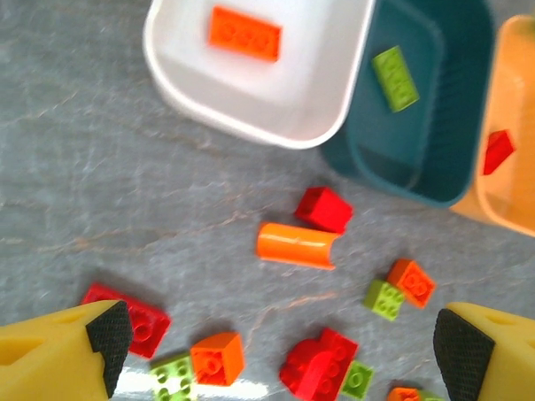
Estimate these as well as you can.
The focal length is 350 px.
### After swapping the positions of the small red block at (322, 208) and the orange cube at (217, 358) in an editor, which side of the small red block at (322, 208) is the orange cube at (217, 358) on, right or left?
right

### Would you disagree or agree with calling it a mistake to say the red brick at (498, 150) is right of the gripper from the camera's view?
disagree

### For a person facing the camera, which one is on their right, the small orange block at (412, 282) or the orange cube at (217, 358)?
the orange cube

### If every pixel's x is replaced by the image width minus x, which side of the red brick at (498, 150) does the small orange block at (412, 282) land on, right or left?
right

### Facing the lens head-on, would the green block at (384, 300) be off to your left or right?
left

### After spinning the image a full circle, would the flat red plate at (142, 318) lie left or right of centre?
left

